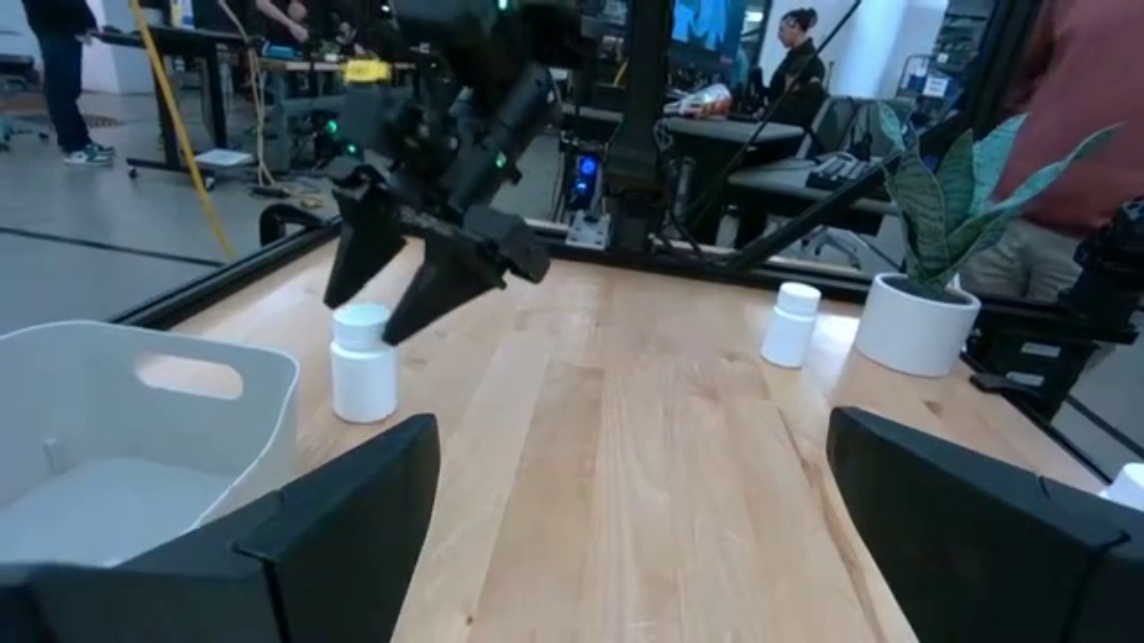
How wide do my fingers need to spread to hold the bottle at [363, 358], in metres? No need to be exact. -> 0.04 metres wide.
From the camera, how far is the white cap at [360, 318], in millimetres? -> Roughly 359 millimetres.
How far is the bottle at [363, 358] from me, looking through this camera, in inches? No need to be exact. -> Close to 14 inches.
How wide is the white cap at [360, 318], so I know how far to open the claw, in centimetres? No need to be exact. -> The white cap at [360, 318]: about 3 centimetres.
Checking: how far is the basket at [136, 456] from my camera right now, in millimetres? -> Looks like 322 millimetres.
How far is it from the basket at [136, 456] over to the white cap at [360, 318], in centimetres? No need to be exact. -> Around 14 centimetres.
